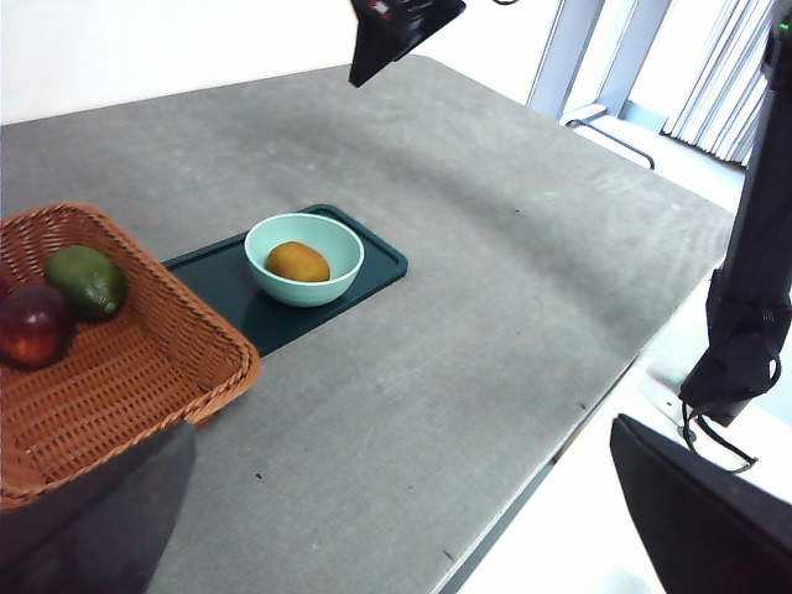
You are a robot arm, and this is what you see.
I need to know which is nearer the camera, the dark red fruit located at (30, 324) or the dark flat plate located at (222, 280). Closer: the dark red fruit
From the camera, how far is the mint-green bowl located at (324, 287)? 55.8 cm or so.
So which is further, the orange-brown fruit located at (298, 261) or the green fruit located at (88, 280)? The orange-brown fruit, it's more distant.
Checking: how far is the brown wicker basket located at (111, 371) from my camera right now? 47.7 cm, roughly.
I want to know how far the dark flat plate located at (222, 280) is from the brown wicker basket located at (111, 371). approx 15.7 cm
